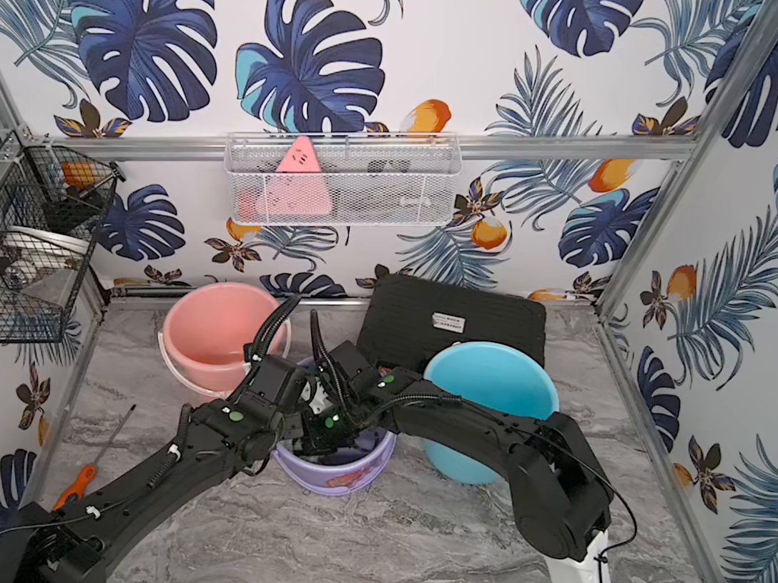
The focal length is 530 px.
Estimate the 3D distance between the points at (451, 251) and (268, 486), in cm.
63.2
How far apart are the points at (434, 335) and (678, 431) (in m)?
0.50
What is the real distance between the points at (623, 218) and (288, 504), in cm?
88.3
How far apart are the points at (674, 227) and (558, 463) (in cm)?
74.5
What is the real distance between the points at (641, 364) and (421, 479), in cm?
57.4
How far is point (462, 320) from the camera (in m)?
1.11
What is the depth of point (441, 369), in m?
0.90
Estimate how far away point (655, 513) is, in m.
0.92
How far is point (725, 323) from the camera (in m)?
0.90
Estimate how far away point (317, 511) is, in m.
0.92
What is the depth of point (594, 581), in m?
0.59
